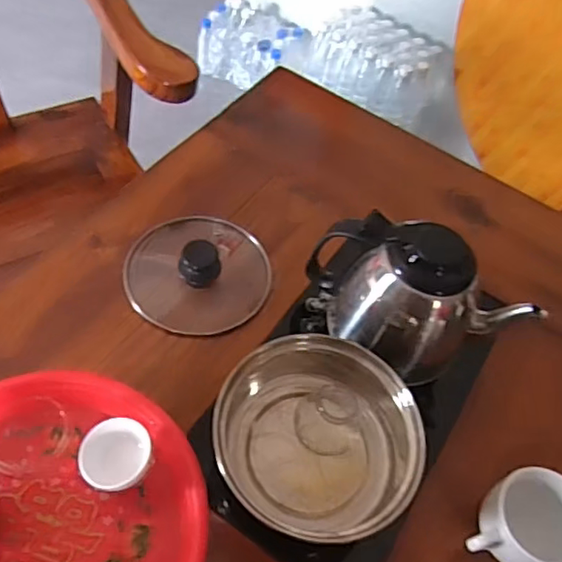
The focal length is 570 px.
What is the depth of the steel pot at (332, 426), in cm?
49.1
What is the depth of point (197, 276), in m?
0.58
